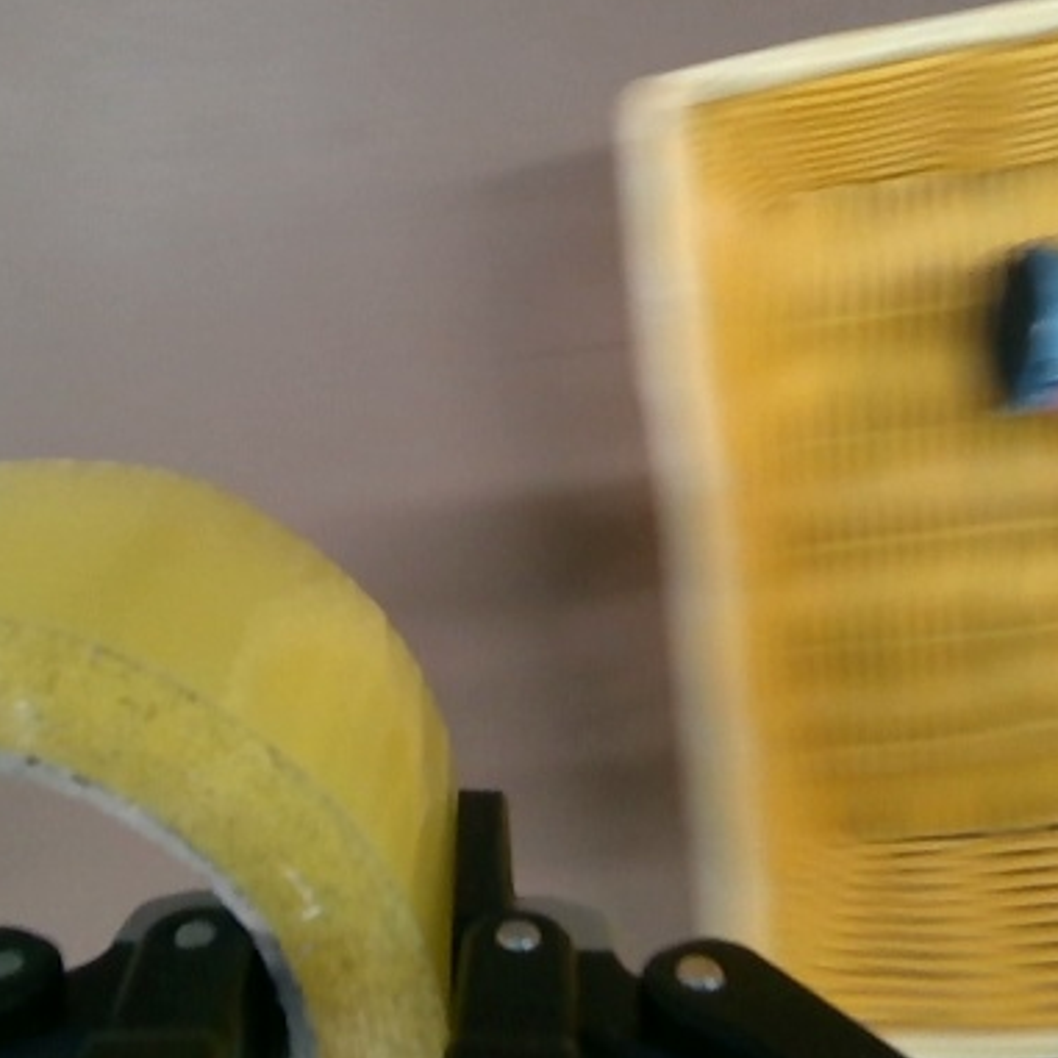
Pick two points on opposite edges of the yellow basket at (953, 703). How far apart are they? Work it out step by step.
Actual size ≈ 28.4 cm
Edge pixels: (984, 12), (984, 1056)
Size in the image = 1056 - 12 = 1044 px
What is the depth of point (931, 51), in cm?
25.7
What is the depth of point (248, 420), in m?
0.344
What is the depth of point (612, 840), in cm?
35.9
